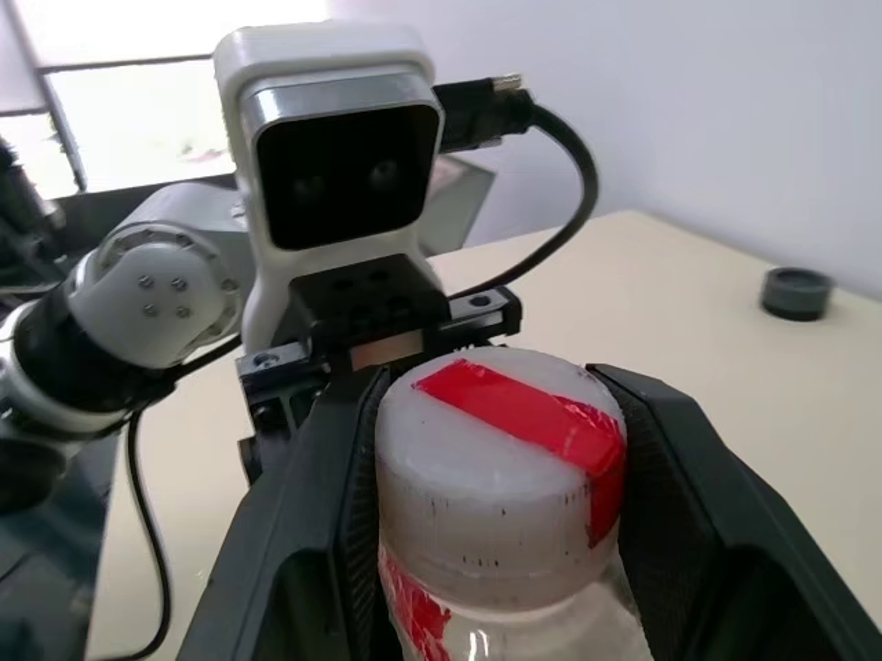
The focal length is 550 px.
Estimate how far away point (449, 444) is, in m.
0.078
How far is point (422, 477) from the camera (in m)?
0.074
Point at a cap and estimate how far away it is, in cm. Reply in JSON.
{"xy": [500, 468], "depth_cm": 7.3}
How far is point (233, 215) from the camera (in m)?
0.208
